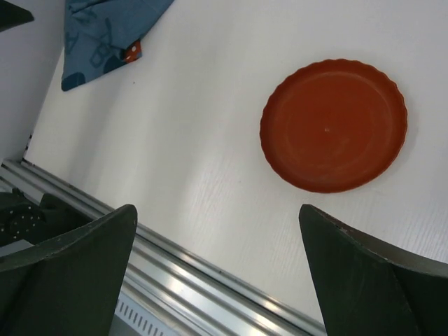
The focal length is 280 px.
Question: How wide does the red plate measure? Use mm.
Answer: ~177 mm.

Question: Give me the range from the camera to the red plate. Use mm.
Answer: ~352 mm.

